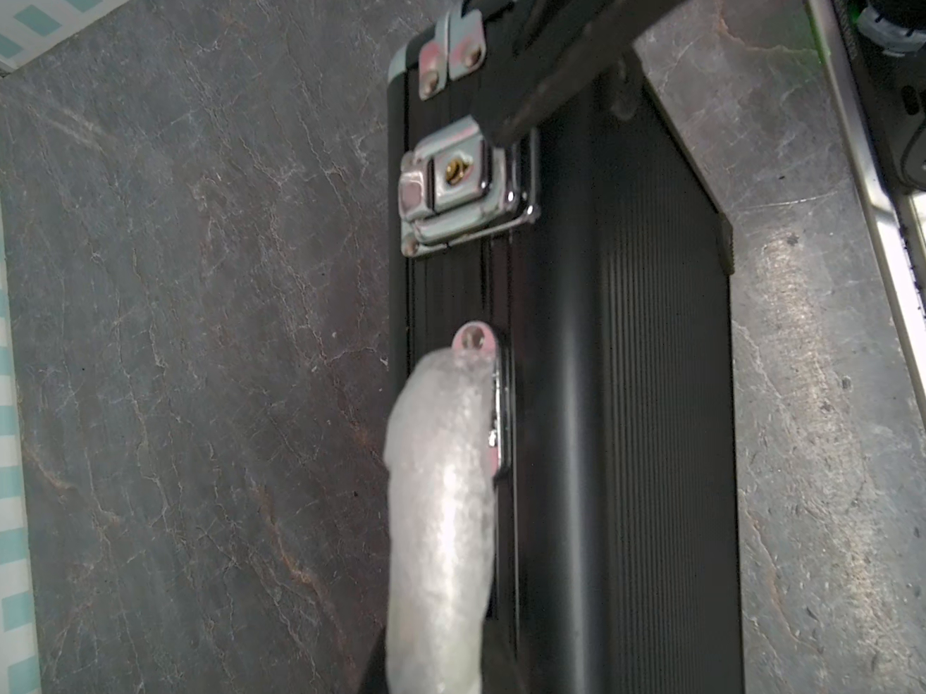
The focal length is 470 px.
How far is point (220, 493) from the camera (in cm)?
39.3
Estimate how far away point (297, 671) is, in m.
0.363
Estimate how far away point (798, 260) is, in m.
0.276
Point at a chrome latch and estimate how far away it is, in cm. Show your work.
Pixel: (464, 184)
Edges: (397, 200), (536, 158)
Size in pixels = sqrt((536 - 397)^2 + (200 - 158)^2) = 145 px
Real size: about 3.7 cm
Distance from the camera = focal length * real size / size in pixels = 470 * 3.7 / 145 = 12.0 cm
